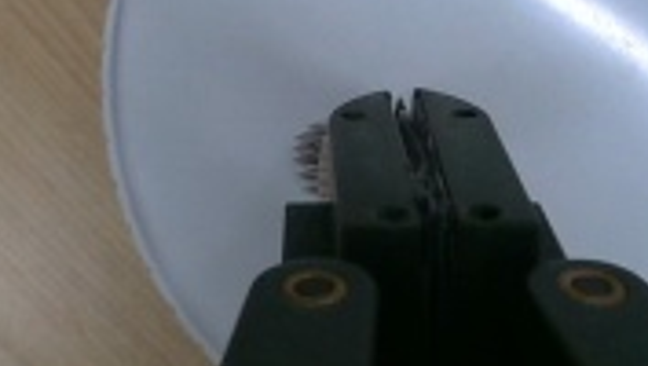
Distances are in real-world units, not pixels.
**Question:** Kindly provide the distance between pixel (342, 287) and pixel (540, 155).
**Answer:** 10.1 cm

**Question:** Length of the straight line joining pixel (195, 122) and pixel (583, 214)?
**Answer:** 8.4 cm

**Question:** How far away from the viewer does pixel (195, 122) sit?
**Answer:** 17.3 cm

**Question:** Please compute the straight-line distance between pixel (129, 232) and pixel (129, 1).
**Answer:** 5.4 cm

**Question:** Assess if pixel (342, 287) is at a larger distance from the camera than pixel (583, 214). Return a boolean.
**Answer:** False

